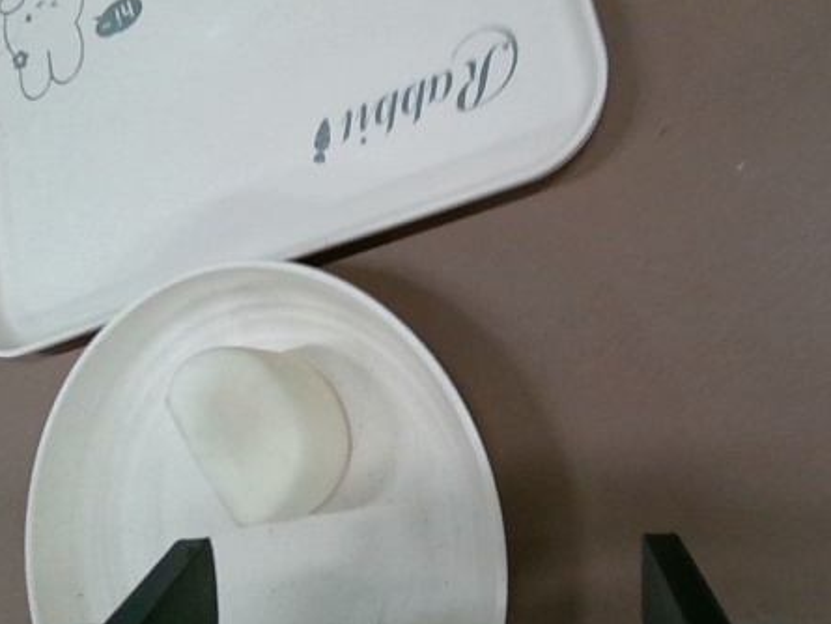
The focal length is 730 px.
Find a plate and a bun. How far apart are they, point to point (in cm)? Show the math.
Plate: pixel (99, 468), depth ≈ 28.5 cm
Bun: pixel (264, 430), depth ≈ 22.7 cm
Gap in the image plane ≈ 8.7 cm
Depth gap = 28.5 - 22.7 = 5.8 cm
Distance = sqrt(gap in the image plane^2 + depth gap^2) = sqrt(8.7^2 + 5.8^2) = 10.5 cm
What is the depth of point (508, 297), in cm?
24.1
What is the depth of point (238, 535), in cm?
26.4
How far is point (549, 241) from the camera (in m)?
0.238
